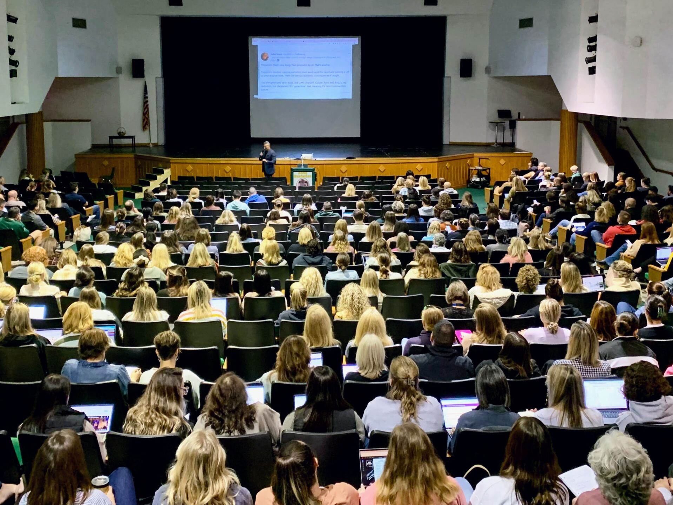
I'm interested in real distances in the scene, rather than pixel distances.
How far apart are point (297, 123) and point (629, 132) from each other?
9230 mm

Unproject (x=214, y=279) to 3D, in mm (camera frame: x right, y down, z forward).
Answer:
(-1260, 280, 8484)

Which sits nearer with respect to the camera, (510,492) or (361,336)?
(510,492)

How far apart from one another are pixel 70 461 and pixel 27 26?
1580 centimetres

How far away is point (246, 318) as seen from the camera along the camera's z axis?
718 cm

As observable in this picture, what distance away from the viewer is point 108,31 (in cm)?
2250

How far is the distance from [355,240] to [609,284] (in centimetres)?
385

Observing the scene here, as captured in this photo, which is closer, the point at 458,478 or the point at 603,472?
the point at 603,472

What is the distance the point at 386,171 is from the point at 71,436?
17.0 meters

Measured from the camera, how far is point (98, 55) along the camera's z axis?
2208 cm

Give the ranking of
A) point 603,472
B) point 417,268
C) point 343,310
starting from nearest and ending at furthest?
point 603,472
point 343,310
point 417,268

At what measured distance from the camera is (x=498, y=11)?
908 inches

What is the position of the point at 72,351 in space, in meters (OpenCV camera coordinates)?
(-1.84, 0.69, 5.71)

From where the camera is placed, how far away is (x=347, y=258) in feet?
26.5

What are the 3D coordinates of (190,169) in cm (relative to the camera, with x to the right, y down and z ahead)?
(-353, -201, 1989)

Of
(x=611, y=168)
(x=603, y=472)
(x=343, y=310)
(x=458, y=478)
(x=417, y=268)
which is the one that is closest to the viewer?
(x=603, y=472)

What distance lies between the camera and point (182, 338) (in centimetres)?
640

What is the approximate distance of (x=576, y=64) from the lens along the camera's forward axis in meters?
18.7

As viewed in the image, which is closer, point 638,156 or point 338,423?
point 338,423

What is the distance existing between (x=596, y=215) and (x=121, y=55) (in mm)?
16020

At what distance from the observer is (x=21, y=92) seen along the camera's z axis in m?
16.8

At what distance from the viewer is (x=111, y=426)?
15.5 feet

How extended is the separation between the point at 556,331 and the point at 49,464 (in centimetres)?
391
